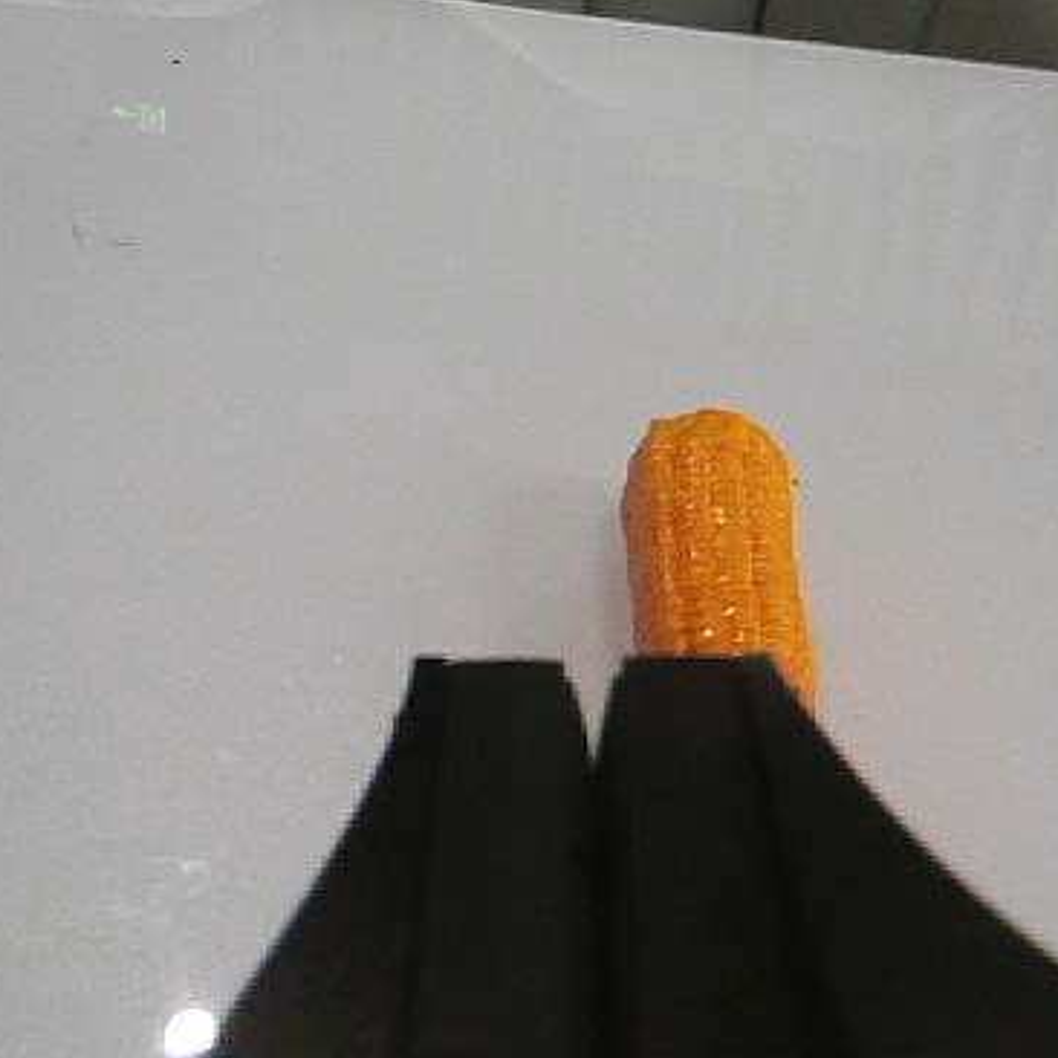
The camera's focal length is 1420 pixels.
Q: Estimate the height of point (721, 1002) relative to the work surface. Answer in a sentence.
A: It's 0.182m up.
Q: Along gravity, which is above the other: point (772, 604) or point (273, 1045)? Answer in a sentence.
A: Point (273, 1045) is higher.
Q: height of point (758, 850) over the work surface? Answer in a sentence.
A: Its height is 0.180m.
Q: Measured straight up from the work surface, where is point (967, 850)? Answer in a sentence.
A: Its height is 0.000m.
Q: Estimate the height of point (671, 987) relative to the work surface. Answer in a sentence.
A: It's 0.182m up.
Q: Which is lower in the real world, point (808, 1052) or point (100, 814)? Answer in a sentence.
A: Point (100, 814) is lower.
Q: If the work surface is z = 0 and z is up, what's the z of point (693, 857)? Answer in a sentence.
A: Its height is 0.180m.
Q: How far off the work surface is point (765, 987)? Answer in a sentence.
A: It's 0.182m up.
